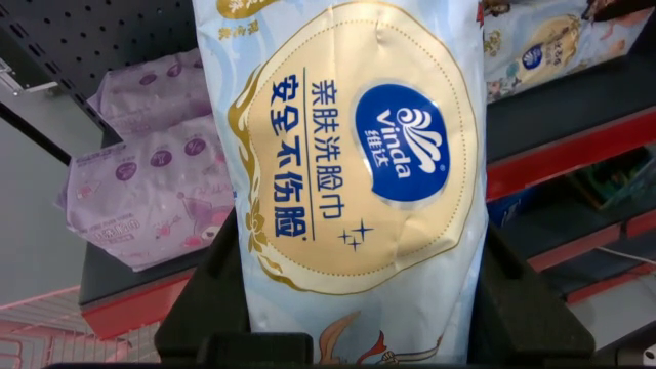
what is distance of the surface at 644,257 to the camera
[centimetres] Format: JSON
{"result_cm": 102.4}
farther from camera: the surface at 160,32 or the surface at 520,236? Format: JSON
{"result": "surface at 520,236"}
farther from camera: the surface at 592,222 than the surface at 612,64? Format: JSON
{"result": true}
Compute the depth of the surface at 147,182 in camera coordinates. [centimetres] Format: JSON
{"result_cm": 28.5}
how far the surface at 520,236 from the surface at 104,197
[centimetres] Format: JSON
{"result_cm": 77.8}
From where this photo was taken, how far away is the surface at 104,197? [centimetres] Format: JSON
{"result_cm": 28.1}
